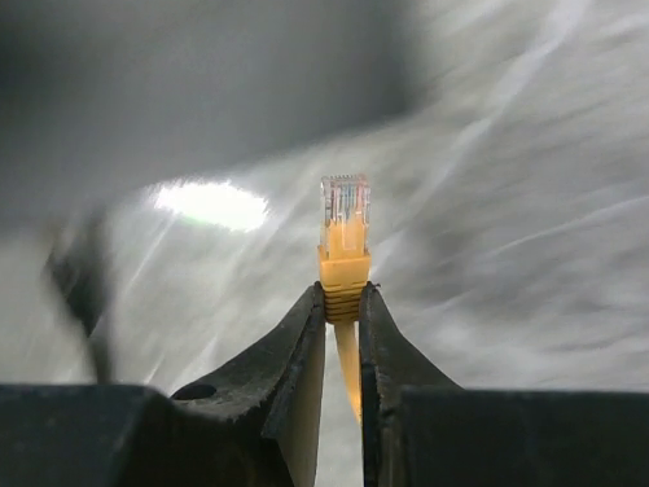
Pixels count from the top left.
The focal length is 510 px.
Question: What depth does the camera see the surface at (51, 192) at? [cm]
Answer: approximately 20.9 cm

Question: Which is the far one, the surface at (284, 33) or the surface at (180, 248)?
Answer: the surface at (180, 248)

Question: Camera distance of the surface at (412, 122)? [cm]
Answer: approximately 19.0 cm

